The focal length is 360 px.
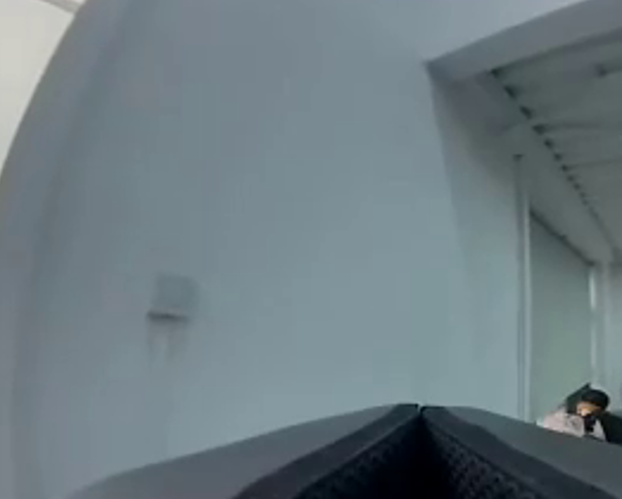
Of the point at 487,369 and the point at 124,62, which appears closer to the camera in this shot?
the point at 124,62

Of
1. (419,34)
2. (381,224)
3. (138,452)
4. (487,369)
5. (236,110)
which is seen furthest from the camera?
(487,369)

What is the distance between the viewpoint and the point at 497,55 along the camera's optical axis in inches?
49.27

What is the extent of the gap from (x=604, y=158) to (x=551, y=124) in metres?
0.68

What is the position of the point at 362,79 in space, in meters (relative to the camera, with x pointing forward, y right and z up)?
(1.146, 0.154, 0.582)

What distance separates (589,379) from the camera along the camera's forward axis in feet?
13.44

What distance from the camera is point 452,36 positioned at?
1305 millimetres

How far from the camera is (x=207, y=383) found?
2.607 feet

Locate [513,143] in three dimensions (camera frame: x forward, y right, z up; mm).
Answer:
(1920, 1238, 670)

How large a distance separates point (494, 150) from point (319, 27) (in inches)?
51.12

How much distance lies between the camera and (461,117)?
157.5 centimetres

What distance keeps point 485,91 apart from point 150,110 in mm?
1554

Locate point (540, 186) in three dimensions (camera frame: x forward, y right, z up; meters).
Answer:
(2.345, 1.742, 0.489)

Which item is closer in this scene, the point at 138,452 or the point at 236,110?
the point at 138,452

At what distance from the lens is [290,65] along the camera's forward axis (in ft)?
3.17

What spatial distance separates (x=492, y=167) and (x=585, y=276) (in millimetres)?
3624

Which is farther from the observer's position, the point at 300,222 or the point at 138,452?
the point at 300,222

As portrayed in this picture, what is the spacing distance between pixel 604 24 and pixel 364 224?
1.21m

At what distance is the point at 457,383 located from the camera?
1.40 meters

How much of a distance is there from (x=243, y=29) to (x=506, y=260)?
173.3cm

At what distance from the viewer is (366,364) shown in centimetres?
108.4

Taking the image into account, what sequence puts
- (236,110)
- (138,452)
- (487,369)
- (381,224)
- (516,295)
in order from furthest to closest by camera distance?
(516,295)
(487,369)
(381,224)
(236,110)
(138,452)

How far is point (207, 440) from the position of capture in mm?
776
